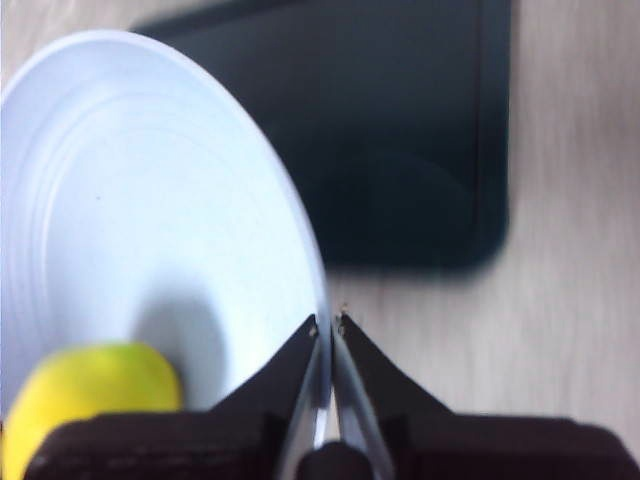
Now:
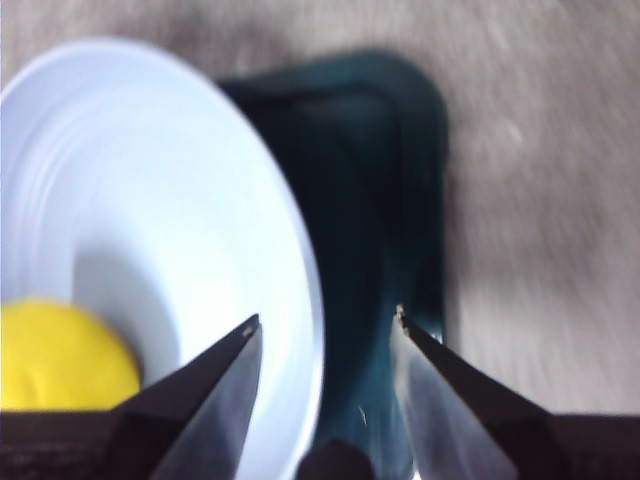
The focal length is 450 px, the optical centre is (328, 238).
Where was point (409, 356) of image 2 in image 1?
on the gripper
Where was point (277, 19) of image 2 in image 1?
out of view
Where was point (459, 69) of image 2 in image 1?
out of view
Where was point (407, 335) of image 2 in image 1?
on the gripper
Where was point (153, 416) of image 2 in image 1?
on the gripper
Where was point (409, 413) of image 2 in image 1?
on the gripper
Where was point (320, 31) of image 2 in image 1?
out of view
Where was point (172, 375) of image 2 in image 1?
on the gripper
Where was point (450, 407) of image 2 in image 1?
on the gripper
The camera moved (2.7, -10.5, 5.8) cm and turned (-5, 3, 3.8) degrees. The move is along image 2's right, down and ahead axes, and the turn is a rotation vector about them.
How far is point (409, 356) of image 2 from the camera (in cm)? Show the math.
Same point in image 1: it moves with the camera, so can't triangulate
Depth by eye ≈ 11.3 cm
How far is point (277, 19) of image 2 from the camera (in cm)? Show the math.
Same point in image 1: out of view, so can't triangulate
Depth by eye ≈ 15.9 cm
